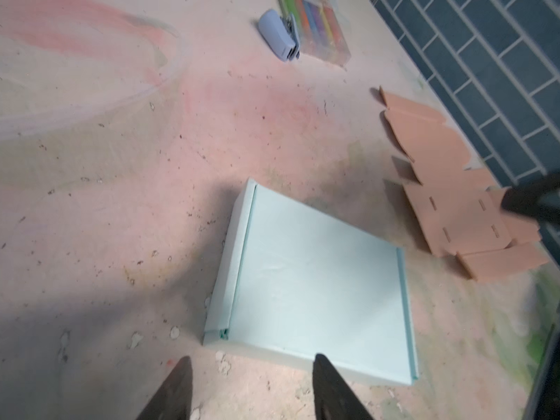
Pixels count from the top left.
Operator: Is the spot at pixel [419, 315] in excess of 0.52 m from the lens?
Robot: no
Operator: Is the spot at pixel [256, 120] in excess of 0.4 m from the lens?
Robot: no
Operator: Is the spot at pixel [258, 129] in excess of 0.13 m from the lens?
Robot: yes
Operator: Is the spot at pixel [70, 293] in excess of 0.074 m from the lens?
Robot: yes
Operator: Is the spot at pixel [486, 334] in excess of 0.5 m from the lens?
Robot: no
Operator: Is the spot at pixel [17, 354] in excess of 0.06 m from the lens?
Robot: yes
